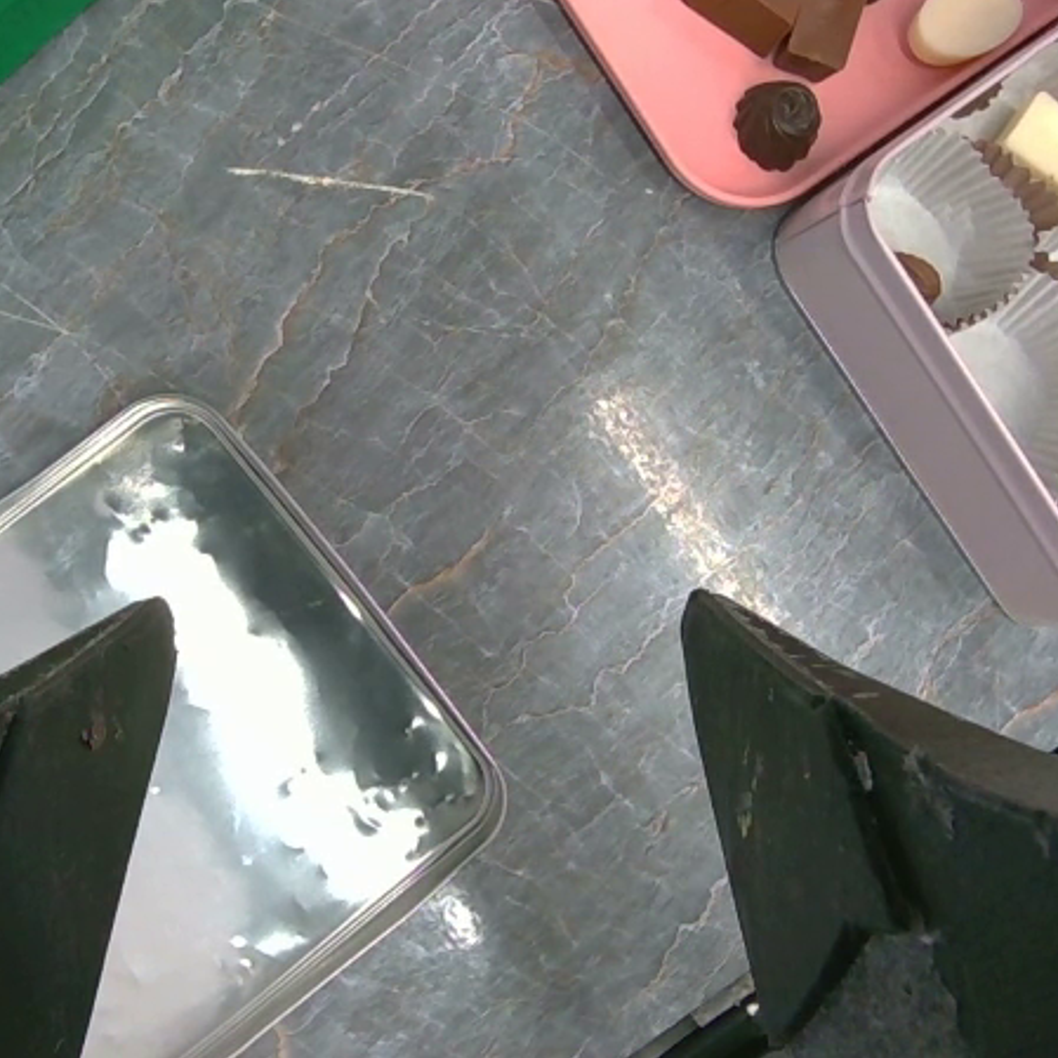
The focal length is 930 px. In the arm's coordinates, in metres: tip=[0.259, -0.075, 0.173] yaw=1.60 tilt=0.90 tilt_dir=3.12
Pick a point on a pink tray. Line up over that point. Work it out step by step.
Pink tray: at (677, 71)
Spot straight below the gripper: (400, 562)
Offset right in the image ≈ 0.095 m
Offset up in the image ≈ 0.168 m
Image right, in the arm's axes = (cos(yaw), sin(yaw)) = (cos(1.60), sin(1.60)) = (-0.029, 1.000)
Image up, in the arm's axes = (-sin(yaw), cos(yaw)) = (-1.000, -0.029)
Move = offset right · image right + offset up · image up = 0.095 · (-0.029, 1.000) + 0.168 · (-1.000, -0.029) = (-0.171, 0.090) m
Target = tip + move = (0.259, -0.075) + (-0.171, 0.090) = (0.088, 0.015) m
Distance to move = √((-0.171)² + 0.090²) = 0.193 m
Lined up to begin with (within 0.02 m)? 0.193 ≥ 0.02, so no
